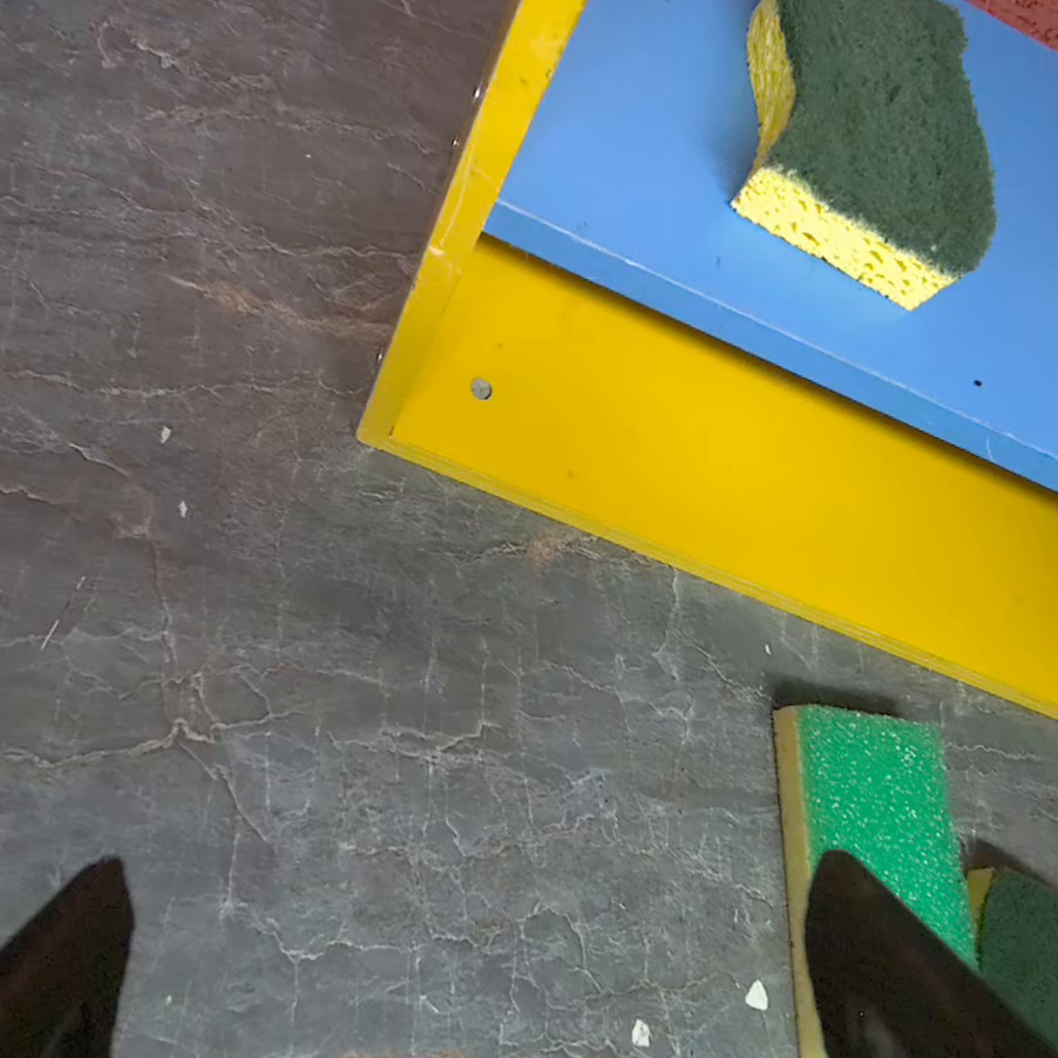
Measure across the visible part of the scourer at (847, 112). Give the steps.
Real span ≈ 8.2 cm
Edges: (749, 58), (993, 193)
Span in pixels = √((993 − 749)² + (193 − 58)²) = 279 px
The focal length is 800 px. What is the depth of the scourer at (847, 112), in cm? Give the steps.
Distance = focal length × real span / span in pixels = 800 × 8.2 / 279 = 23.5 cm
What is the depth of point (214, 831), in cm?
25.5
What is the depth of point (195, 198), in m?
0.348
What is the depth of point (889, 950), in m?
0.077
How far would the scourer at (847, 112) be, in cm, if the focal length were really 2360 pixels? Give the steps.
Distance = focal length × real span / span in pixels = 2360 × 8.2 / 279 = 69.4 cm
